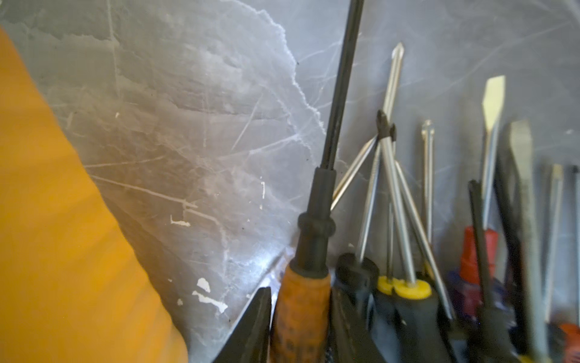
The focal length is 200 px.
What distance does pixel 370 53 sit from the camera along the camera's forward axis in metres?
0.099

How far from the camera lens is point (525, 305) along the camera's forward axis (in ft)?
0.267

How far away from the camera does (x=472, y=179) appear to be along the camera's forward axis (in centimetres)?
9.4

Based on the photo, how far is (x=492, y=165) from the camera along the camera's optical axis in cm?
8.9

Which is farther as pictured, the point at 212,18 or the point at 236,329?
the point at 212,18

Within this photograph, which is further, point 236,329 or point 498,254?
point 498,254

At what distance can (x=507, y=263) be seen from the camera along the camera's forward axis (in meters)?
0.099

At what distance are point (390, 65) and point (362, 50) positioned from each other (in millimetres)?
15

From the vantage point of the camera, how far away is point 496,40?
9.3 centimetres

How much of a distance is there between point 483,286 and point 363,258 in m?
0.047

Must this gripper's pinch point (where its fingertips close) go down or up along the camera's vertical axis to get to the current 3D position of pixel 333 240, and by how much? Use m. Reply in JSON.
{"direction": "up", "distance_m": 0.021}

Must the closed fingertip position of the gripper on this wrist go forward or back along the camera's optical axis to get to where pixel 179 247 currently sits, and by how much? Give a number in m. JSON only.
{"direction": "forward", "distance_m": 0.031}

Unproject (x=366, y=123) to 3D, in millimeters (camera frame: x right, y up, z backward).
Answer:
(38, 28, -104)

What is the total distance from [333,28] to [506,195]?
10.7 cm

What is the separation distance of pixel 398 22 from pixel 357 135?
0.052 meters

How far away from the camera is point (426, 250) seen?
0.305ft

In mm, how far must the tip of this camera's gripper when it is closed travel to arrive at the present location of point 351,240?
42

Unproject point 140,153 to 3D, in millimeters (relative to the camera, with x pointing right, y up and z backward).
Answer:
(-92, 16, -122)

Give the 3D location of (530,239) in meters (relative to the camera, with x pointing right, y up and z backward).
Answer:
(0.099, -0.022, -0.084)

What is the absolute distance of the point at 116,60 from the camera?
0.116 m

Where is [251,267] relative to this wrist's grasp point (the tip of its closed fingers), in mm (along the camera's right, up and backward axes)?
(-26, 3, -26)

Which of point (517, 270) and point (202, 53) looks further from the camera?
point (202, 53)

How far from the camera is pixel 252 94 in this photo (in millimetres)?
109

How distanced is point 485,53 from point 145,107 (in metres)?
0.176
